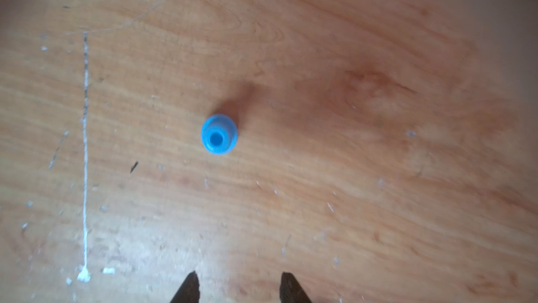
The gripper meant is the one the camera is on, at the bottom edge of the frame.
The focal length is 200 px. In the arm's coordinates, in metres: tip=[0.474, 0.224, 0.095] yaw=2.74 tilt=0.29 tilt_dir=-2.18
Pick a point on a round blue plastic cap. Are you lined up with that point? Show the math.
Round blue plastic cap: pixel (219, 133)
Where the gripper would land: (236, 216)
Error right in the picture ≈ -0.011 m
Error up in the picture ≈ 0.065 m
Picture right, in the arm's axes = (cos(yaw), sin(yaw)) = (cos(2.74), sin(2.74)) = (-0.920, 0.391)
Picture up, in the arm's axes = (-sin(yaw), cos(yaw)) = (-0.391, -0.920)
Move = error right × picture right + error up × picture up = -0.011 × (-0.920, 0.391) + 0.065 × (-0.391, -0.920) = (-0.015, -0.064) m
Target = tip + move = (0.474, 0.224) + (-0.015, -0.064) = (0.459, 0.160) m
Distance to move = √((-0.015)² + (-0.064)²) = 0.066 m
Lined up (within 0.02 m)? 0.066 ≥ 0.02, so no
